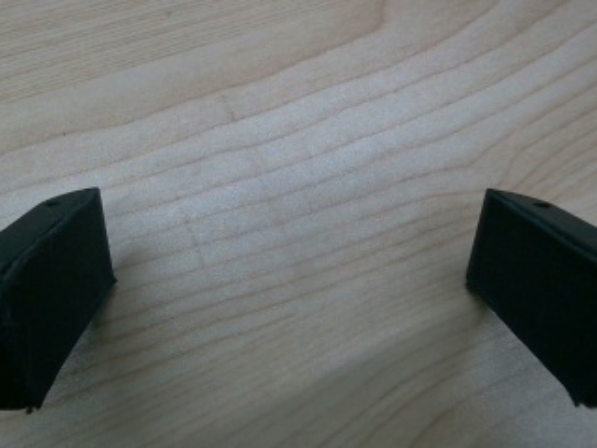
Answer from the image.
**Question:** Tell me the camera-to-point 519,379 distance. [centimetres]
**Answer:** Approx. 9.9 centimetres

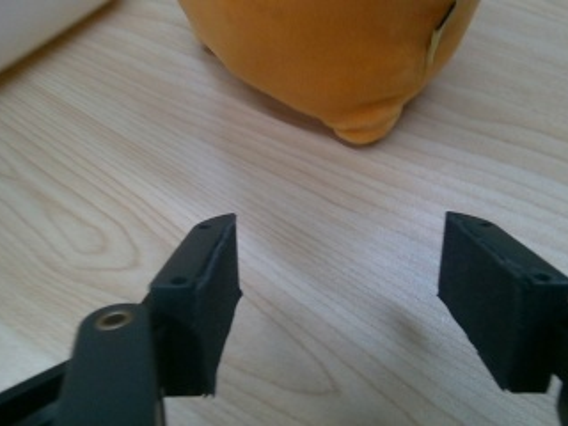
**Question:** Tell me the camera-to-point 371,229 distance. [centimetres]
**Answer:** Approx. 13.6 centimetres

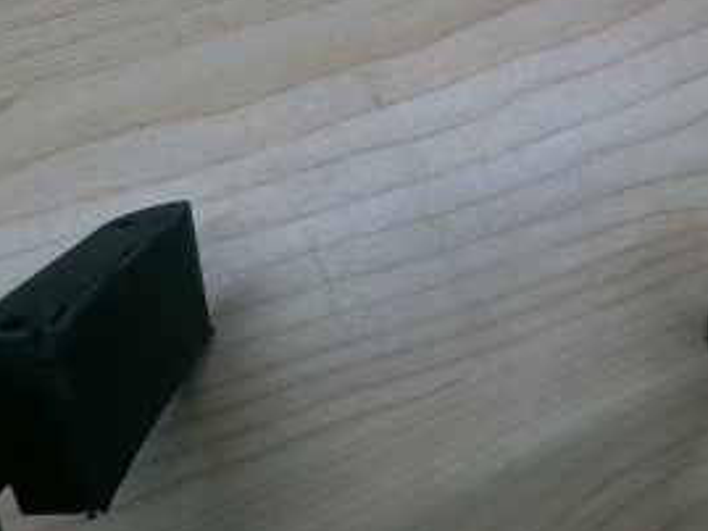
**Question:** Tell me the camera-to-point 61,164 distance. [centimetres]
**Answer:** Approx. 12.2 centimetres

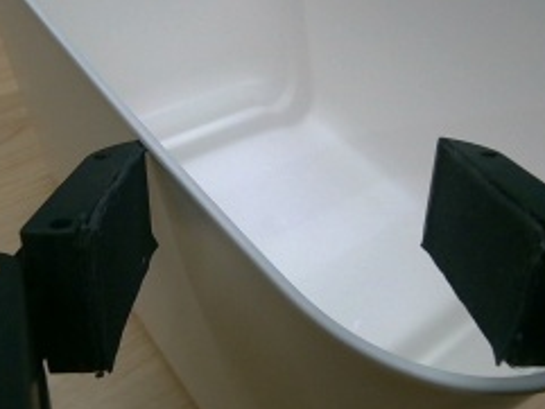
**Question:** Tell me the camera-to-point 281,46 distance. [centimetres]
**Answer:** Approx. 32.4 centimetres

